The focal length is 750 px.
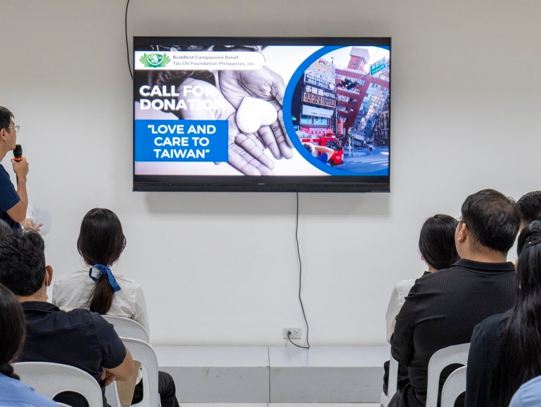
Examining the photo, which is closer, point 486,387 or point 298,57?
point 486,387

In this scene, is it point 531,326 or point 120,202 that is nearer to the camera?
point 531,326

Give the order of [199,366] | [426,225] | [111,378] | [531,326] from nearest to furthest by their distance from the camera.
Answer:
[531,326] < [111,378] < [426,225] < [199,366]

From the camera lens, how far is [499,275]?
2.58 m

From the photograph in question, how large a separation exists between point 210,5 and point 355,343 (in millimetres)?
2656

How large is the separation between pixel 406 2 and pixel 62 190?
2.81 meters

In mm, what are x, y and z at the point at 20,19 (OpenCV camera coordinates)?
(-1783, -1304, 5359)

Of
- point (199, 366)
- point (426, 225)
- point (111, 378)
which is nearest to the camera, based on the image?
point (111, 378)

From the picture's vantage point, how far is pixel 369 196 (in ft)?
17.9

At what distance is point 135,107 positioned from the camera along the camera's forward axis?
5252mm

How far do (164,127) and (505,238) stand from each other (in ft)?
10.5

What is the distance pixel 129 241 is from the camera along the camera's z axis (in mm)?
5424

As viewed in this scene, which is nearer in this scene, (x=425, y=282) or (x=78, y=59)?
(x=425, y=282)

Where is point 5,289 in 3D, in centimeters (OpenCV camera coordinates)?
(-58, 19, 162)

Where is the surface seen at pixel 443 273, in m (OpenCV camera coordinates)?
(0.60, 0.25, 2.60)

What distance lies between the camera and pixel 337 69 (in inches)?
209

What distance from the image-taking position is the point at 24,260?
2158 millimetres

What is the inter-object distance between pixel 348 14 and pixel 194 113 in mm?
1304

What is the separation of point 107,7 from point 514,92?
9.75 ft

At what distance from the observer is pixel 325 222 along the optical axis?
544cm

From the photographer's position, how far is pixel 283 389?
4.82 meters

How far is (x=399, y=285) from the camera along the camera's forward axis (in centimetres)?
340

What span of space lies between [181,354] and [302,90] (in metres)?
2.04
